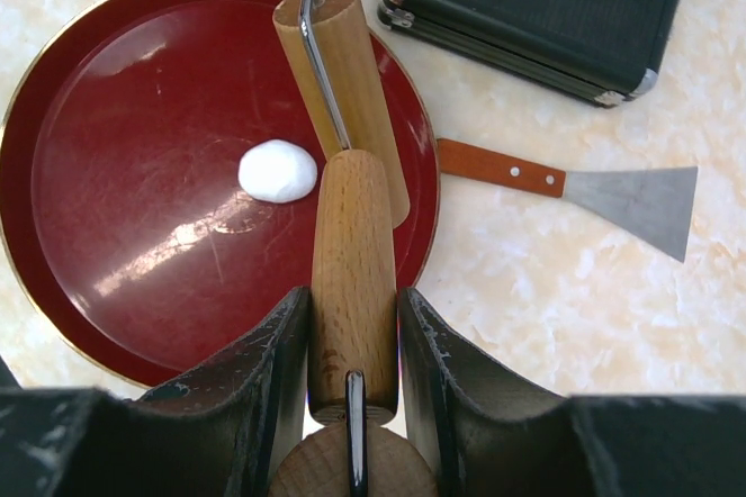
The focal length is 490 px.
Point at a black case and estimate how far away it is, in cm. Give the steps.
Position in the image: (545, 3)
Edge pixels: (400, 32), (668, 32)
Size in the image = 668 - 400 = 268 px
Real size ~ 19.2 cm
Distance from the camera = focal length * real size / size in the image = 490 * 19.2 / 268 = 35.1 cm
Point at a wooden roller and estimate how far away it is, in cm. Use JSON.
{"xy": [353, 240], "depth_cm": 13.8}
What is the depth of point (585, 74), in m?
0.348
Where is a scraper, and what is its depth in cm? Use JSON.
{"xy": [625, 193], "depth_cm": 40.4}
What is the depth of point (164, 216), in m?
0.354
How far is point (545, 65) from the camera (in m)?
0.353
